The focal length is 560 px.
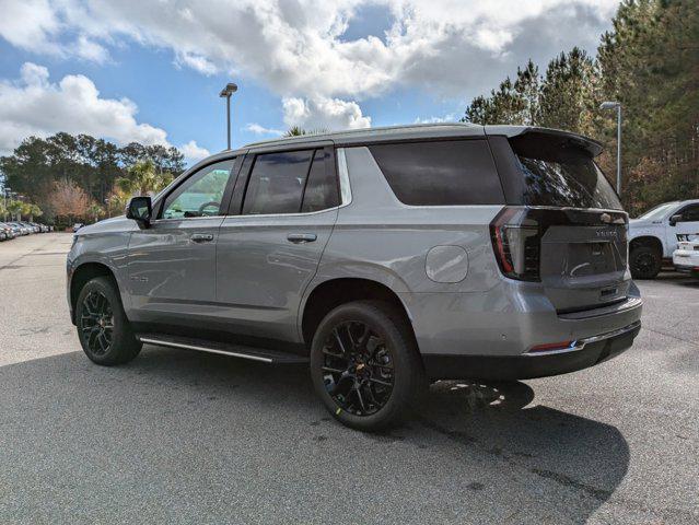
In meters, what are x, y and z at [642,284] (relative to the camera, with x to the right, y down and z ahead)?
(6.01, 0.46, 11.41)

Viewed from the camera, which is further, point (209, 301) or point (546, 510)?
point (209, 301)

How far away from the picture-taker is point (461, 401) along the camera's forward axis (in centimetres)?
414

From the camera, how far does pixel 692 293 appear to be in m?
9.96

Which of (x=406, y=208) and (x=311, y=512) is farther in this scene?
(x=406, y=208)

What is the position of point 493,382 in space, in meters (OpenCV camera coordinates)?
(1.17, 0.97, 4.50)

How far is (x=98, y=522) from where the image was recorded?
248 centimetres

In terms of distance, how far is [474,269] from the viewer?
3.04 metres

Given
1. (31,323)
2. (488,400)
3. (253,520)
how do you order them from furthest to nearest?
(31,323), (488,400), (253,520)

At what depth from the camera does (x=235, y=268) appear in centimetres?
405

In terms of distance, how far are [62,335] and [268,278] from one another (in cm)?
410

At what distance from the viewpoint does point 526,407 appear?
4016 millimetres

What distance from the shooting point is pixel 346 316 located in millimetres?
3504

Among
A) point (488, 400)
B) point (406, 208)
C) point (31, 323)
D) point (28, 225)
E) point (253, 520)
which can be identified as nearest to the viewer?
point (253, 520)

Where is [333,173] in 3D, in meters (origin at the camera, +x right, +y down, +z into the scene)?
(-0.11, -0.61, 3.78)

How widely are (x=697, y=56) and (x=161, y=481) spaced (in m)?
20.4

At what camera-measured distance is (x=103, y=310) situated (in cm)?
516

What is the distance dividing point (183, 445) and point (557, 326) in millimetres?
2270

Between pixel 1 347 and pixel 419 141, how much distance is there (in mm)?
5178

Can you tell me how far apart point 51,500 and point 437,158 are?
274 cm

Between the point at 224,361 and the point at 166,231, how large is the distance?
1.46m

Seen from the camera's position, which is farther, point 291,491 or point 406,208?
point 406,208

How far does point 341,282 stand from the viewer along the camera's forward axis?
143 inches
